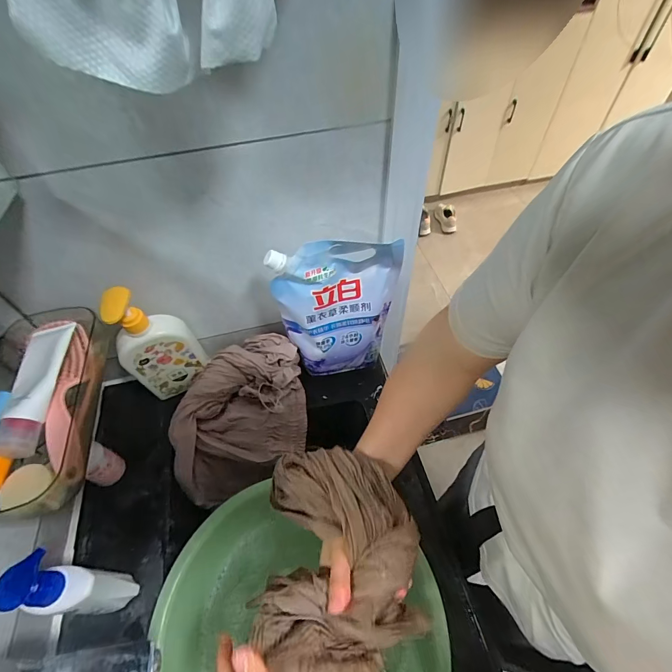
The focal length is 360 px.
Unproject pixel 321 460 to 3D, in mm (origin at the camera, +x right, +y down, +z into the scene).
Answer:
(-15, 133, 381)

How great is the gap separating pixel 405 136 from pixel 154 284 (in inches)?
14.93

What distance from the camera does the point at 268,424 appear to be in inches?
22.37

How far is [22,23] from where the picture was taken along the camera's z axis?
0.218m

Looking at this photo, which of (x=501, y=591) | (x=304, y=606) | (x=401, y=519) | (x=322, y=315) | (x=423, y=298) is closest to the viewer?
(x=304, y=606)

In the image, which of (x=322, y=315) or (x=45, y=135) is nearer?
(x=45, y=135)

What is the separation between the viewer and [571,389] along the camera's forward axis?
0.211m

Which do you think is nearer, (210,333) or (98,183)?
(98,183)

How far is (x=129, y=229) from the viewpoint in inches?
16.91

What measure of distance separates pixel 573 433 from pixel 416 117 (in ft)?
1.156

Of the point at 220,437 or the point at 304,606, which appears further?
the point at 220,437

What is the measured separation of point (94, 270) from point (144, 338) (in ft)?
0.346

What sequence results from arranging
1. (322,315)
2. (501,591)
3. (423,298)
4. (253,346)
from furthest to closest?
(423,298), (253,346), (322,315), (501,591)

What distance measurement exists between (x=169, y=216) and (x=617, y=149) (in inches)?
16.69

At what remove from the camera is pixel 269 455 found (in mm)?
565

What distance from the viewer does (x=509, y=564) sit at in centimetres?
38.8

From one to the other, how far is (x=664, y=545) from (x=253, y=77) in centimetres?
39.8

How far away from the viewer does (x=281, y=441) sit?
0.582 metres

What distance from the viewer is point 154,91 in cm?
25.2

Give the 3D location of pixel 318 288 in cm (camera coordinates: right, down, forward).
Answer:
(-2.4, -6.7, 50.2)

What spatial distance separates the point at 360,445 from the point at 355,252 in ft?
0.824

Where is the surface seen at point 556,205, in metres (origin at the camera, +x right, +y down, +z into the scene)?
(0.133, -0.079, 0.216)

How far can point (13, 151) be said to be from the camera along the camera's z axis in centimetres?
34.3
